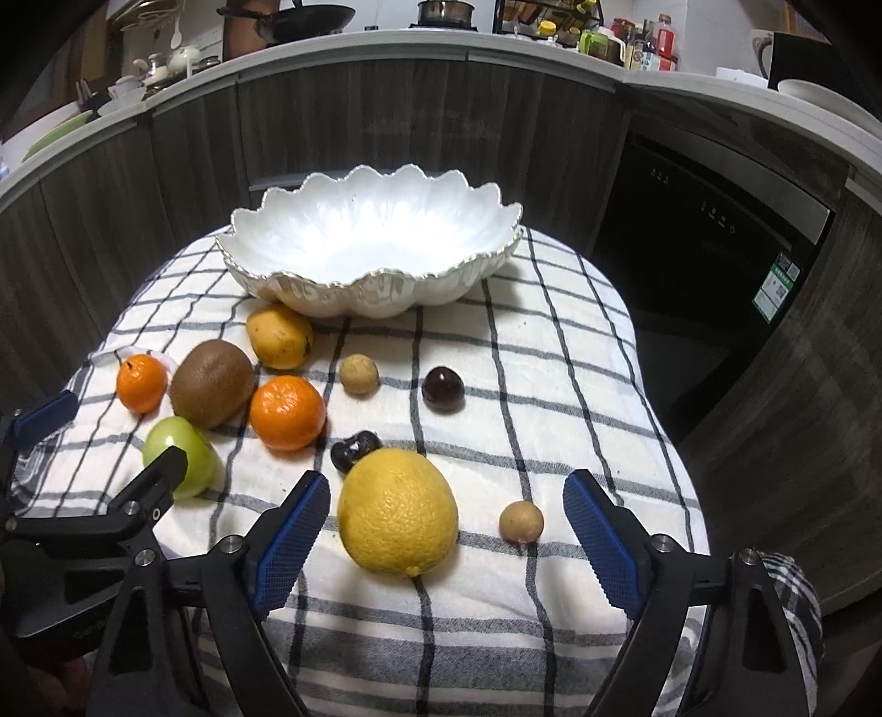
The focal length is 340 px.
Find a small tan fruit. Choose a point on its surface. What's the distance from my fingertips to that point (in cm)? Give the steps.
Where the fingertips would meet: at (448, 473), depth: about 12.9 cm
Small tan fruit: at (359, 376), depth: about 21.6 cm
Ahead = object depth - fingertip depth = 21.6 - 12.9 = 8.7 cm
Right of the fingertips: about -5.7 cm
Down from the fingertips: about -3.9 cm
Straight-line distance = sqrt(ahead^2 + right^2 + down^2) = sqrt(8.7^2 + (-5.7)^2 + (-3.9)^2) = 11.1 cm
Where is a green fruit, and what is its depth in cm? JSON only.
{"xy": [172, 432], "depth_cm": 14.1}
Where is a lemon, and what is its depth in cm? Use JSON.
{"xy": [396, 509], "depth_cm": 12.6}
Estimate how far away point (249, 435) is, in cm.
19.7
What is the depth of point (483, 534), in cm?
17.0
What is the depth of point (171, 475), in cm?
10.6
